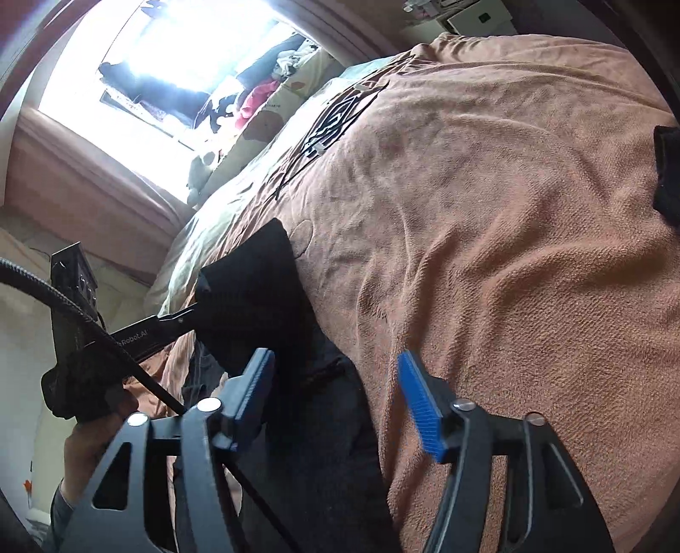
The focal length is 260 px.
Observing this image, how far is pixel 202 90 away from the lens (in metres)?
1.07

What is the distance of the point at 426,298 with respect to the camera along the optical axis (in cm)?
16.1

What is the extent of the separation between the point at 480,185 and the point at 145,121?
67.17 inches

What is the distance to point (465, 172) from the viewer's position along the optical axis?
0.17 m

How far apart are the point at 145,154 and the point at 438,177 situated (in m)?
1.60

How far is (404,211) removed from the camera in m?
0.20

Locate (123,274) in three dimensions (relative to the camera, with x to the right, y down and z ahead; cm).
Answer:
(-123.1, -7.7, 118.8)

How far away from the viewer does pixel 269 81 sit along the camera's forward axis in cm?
106.0

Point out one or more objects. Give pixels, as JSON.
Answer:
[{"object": "bright curtained window", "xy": [170, 72]}]

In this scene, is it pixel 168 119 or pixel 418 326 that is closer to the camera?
pixel 418 326

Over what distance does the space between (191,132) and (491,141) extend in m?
1.68

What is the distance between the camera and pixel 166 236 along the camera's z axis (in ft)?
3.87

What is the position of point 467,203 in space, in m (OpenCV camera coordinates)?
(0.088, -0.057, 0.162)

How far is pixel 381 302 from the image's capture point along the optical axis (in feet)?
0.64

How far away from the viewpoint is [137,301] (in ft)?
4.18

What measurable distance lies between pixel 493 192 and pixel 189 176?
142.1 cm

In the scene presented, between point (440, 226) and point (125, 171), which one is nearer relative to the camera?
point (440, 226)

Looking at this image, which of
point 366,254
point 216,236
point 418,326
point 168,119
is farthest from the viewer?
point 168,119
